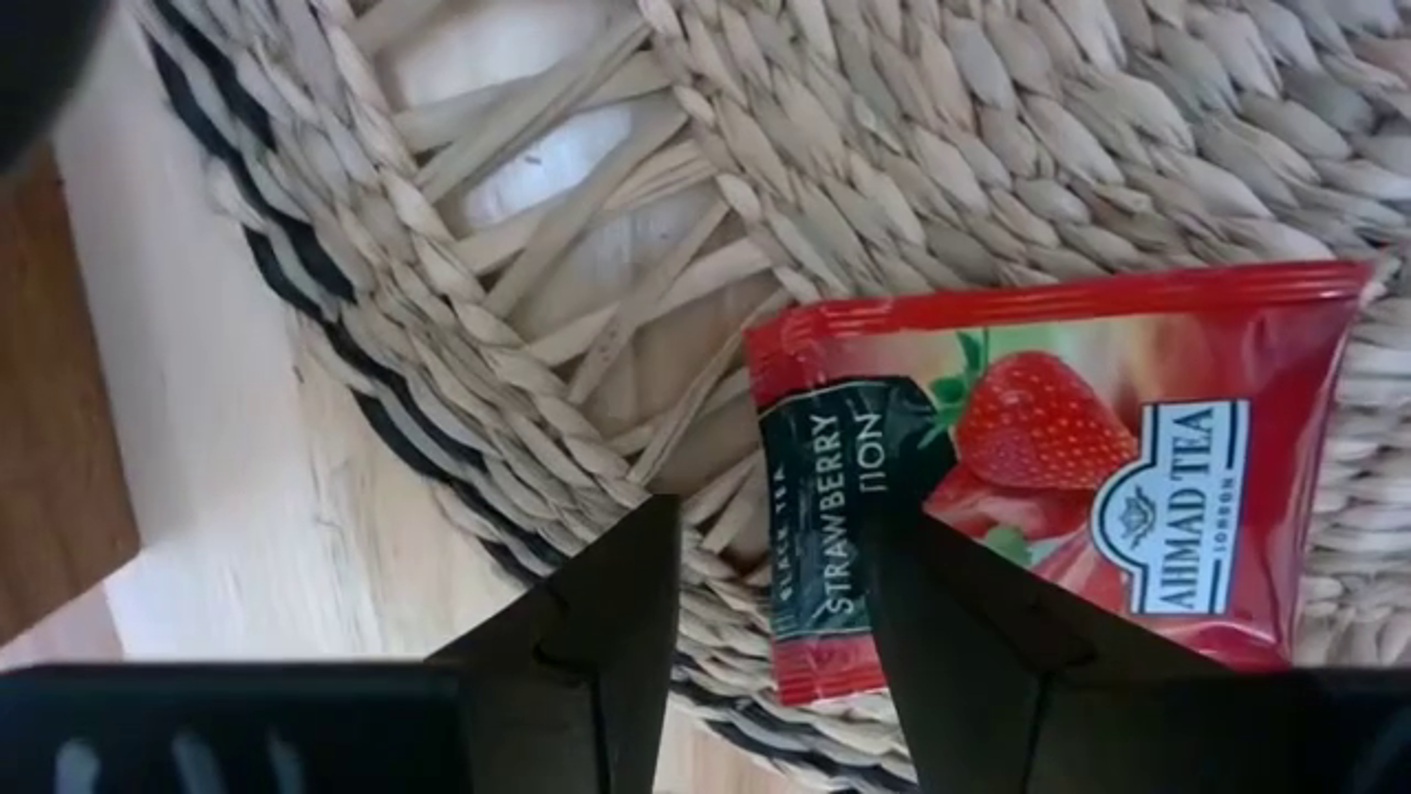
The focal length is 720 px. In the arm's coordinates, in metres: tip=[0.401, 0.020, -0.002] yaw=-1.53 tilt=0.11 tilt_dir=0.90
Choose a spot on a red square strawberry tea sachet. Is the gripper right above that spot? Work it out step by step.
Red square strawberry tea sachet: at (1054, 486)
Where the gripper would land: (776, 530)
Gap right in the image: about 0.037 m
Gap up in the image: about 0.011 m
Image right, in the arm's axes = (cos(yaw), sin(yaw)) = (cos(-1.53), sin(-1.53)) = (0.041, -0.999)
Image up, in the arm's axes = (-sin(yaw), cos(yaw)) = (0.999, 0.041)
Move = gap right * image right + gap up * image up = 0.037 * (0.041, -0.999) + 0.011 * (0.999, 0.041) = (0.013, -0.037) m
New position = tip + move = (0.401, 0.020) + (0.013, -0.037) = (0.414, -0.017) m
Length of the move = sqrt(0.013^2 + (-0.037)^2) = 0.039 m
Lined up (within 0.02 m)? 0.039 >= 0.02, so no
